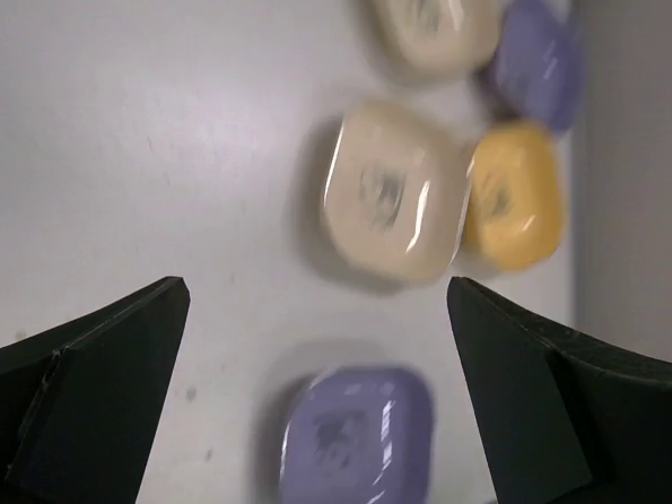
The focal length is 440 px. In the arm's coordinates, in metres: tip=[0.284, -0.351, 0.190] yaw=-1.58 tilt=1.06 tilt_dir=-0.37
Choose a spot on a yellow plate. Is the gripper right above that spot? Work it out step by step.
Yellow plate: pixel (514, 226)
Spot straight below the gripper: (184, 278)
Error right in the picture ≈ 0.351 m
Error up in the picture ≈ 0.050 m
Picture right, in the arm's axes = (cos(yaw), sin(yaw)) = (cos(-1.58), sin(-1.58)) = (-0.009, -1.000)
Picture up, in the arm's axes = (-sin(yaw), cos(yaw)) = (1.000, -0.009)
Move = error right × picture right + error up × picture up = 0.351 × (-0.009, -1.000) + 0.050 × (1.000, -0.009) = (0.047, -0.351) m
Target = tip + move = (0.284, -0.351) + (0.047, -0.351) = (0.331, -0.702) m
Length of the move = √(0.047² + (-0.351)²) = 0.354 m
Lined up (within 0.02 m)? 0.354 ≥ 0.02, so no
